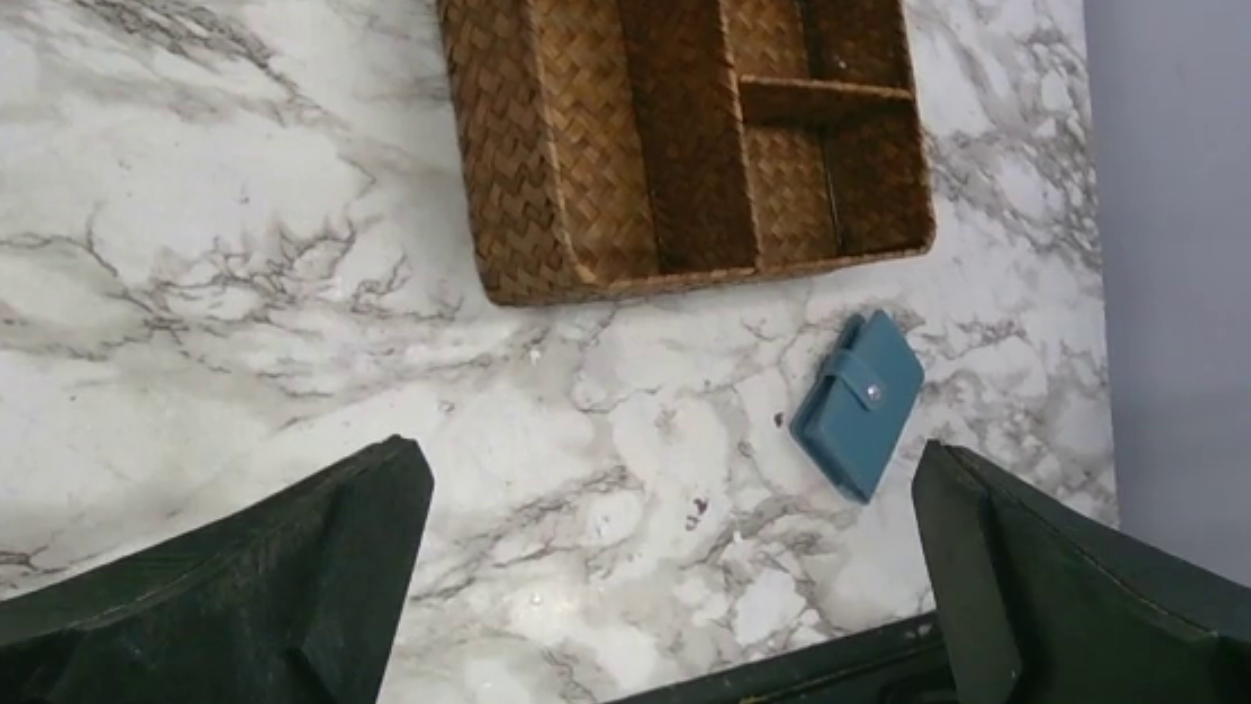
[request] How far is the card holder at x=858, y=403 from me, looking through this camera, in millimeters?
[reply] 551 mm.
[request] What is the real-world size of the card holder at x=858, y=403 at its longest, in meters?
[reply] 0.108 m.
